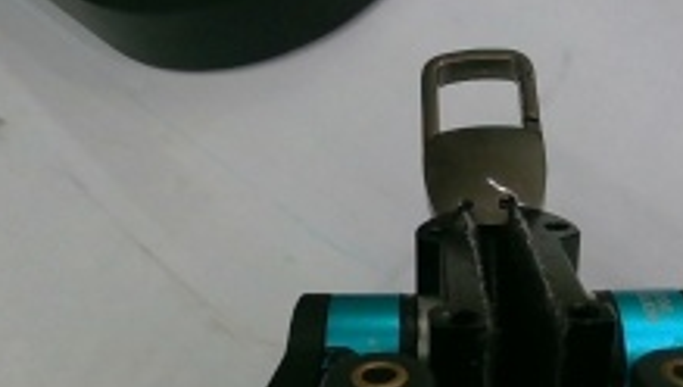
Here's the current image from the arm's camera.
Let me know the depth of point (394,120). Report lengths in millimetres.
217 mm
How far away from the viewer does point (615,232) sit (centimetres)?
17.7 cm
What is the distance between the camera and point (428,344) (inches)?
3.1 in
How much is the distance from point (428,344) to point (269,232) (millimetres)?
134 mm
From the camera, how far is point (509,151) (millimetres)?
131 mm
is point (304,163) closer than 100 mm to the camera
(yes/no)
no
